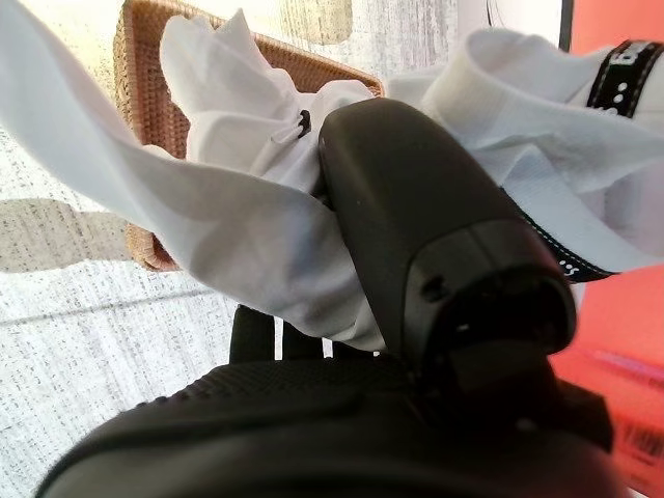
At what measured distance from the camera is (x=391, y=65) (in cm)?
111.0

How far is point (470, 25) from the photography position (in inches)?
53.78

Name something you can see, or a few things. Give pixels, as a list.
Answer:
- white garment (240, 208)
- basket (141, 61)
